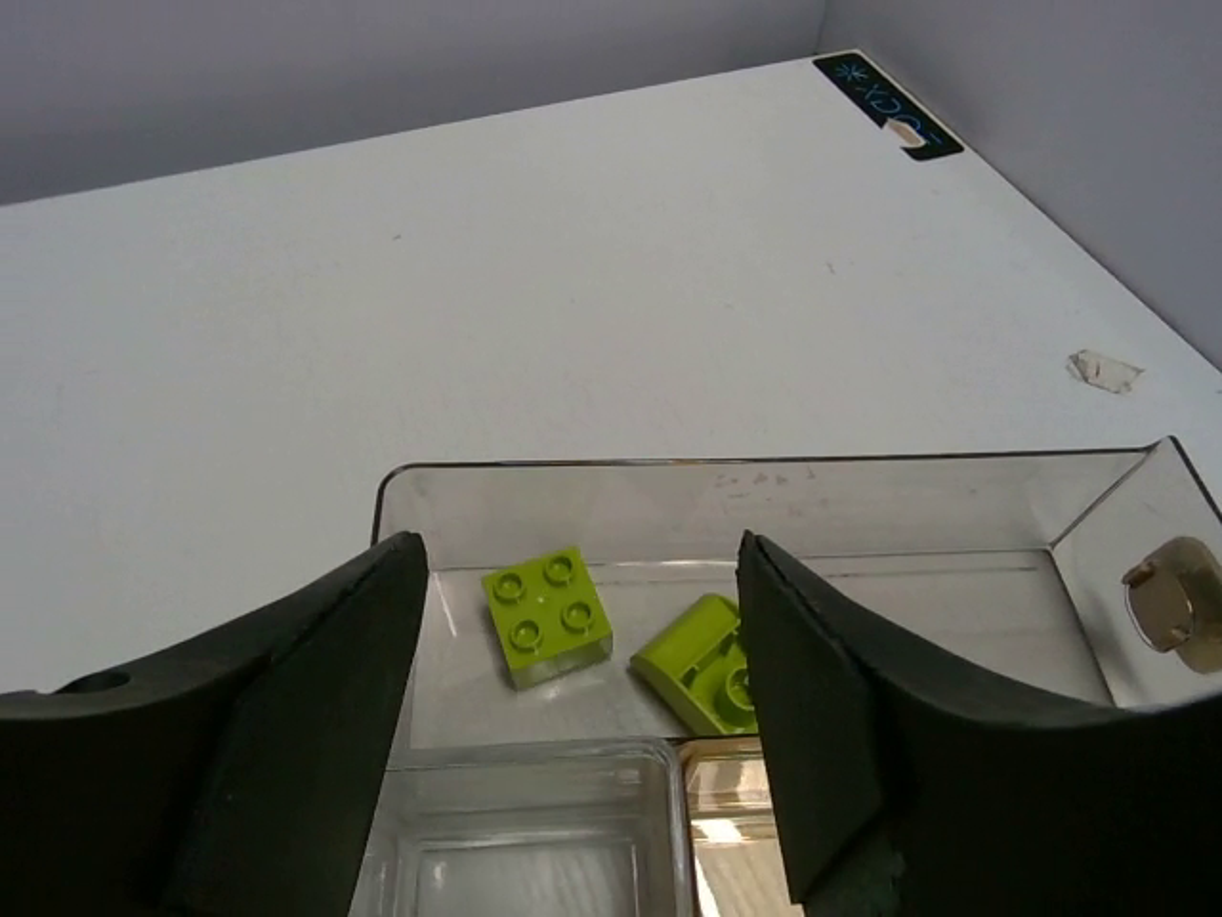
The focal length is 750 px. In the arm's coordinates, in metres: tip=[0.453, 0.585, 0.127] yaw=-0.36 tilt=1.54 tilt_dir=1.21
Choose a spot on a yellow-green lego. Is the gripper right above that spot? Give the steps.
Yellow-green lego: pixel (548, 619)
Going straight down, the gripper lands at: (570, 719)
Gap right in the image ≈ -0.008 m
Gap up in the image ≈ 0.022 m
Image right, in the arm's axes = (cos(yaw), sin(yaw)) = (cos(-0.36), sin(-0.36)) = (0.936, -0.352)
Image up, in the arm's axes = (-sin(yaw), cos(yaw)) = (0.352, 0.936)
Move = gap right · image right + gap up · image up = -0.008 · (0.936, -0.352) + 0.022 · (0.352, 0.936) = (0.000, 0.023) m
Target = tip + move = (0.453, 0.585) + (0.000, 0.023) = (0.453, 0.608) m
Length of the move = √(0.000² + 0.023²) = 0.023 m
Lined up (within 0.02 m)? 0.023 ≥ 0.02, so no
